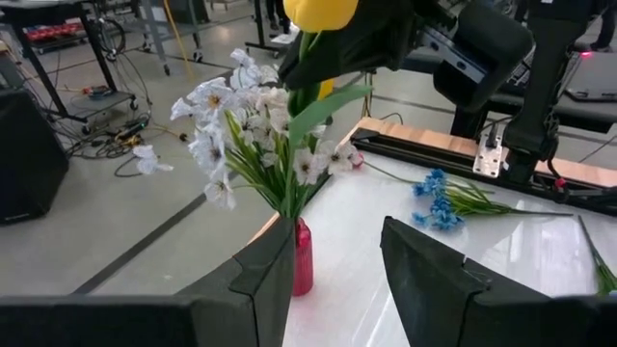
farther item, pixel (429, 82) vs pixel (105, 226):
Pixel (429, 82)
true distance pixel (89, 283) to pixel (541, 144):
1.89 m
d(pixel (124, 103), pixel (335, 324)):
3.51 m
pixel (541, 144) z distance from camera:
0.57 m
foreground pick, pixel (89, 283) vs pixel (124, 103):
Pixel (89, 283)
